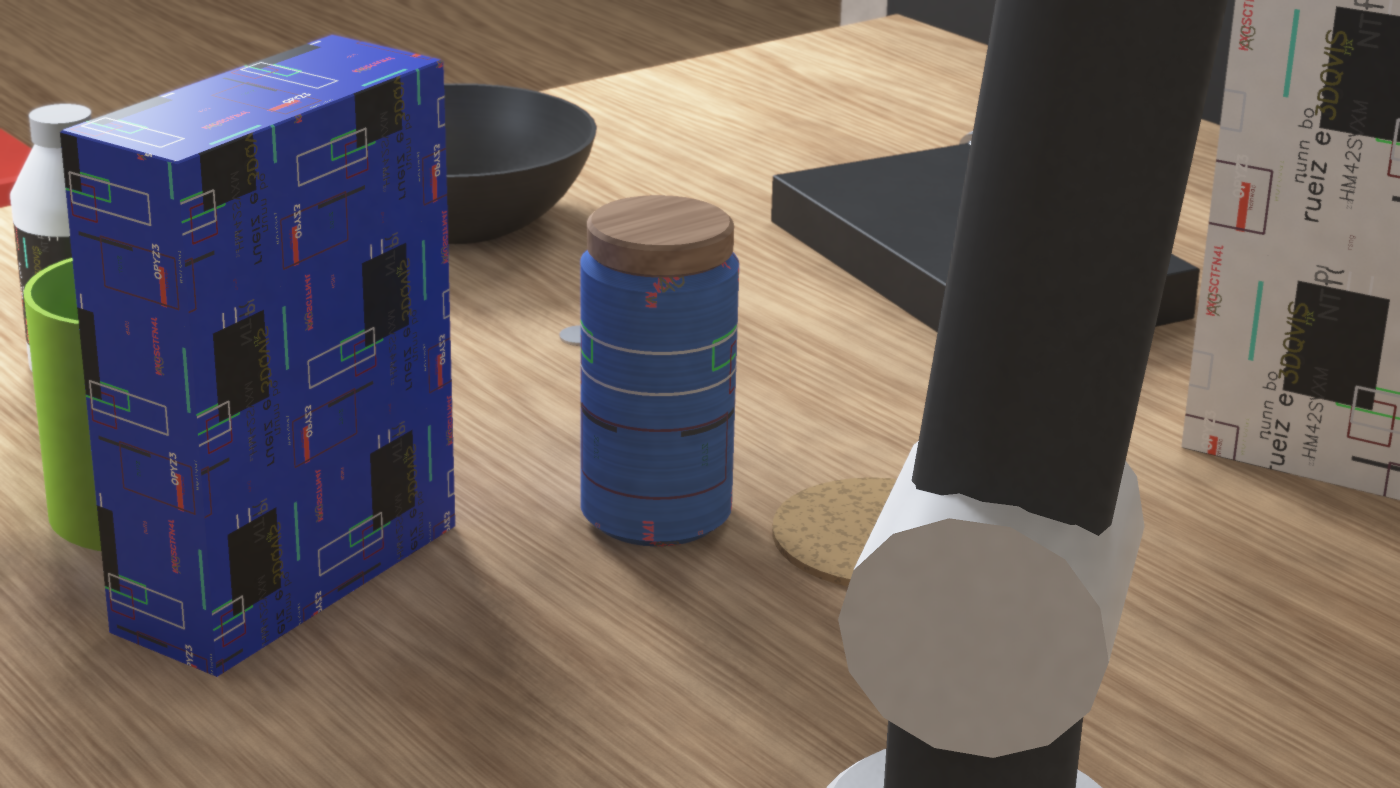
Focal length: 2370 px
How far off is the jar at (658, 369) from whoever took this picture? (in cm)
102.8
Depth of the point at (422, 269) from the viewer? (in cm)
101.4
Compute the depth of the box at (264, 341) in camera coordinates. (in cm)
93.7
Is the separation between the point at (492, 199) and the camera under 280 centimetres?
yes
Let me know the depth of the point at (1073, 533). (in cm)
73.8
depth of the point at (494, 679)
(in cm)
96.9
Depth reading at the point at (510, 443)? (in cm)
116.4
